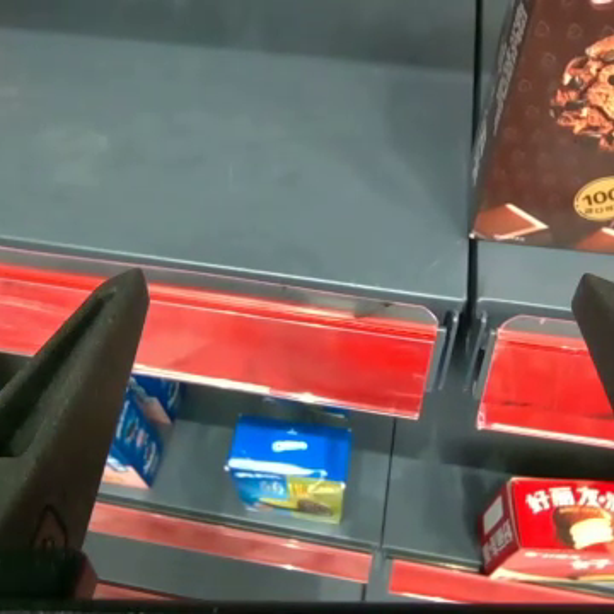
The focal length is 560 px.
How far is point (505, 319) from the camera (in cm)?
19.4
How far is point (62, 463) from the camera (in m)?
0.082
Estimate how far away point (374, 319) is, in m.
0.197
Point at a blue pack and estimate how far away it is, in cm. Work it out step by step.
Position in the image: (287, 466)
Edges: (228, 459), (346, 476)
Apparent size = sqrt((346 - 228)^2 + (476 - 459)^2) = 119 px
Actual size: about 9.7 cm
Depth = focal length * actual size / apparent size = 560 * 9.7 / 119 = 45.6 cm
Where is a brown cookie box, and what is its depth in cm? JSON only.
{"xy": [541, 159], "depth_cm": 17.5}
